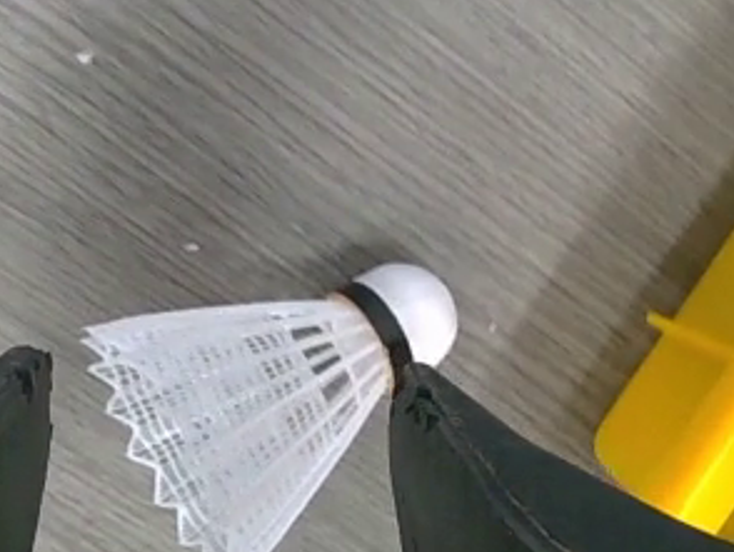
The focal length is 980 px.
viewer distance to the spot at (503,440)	0.110 m
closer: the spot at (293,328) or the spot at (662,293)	the spot at (293,328)
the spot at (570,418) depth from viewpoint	0.255 m
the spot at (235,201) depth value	0.226 m
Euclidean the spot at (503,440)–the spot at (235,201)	0.129 m
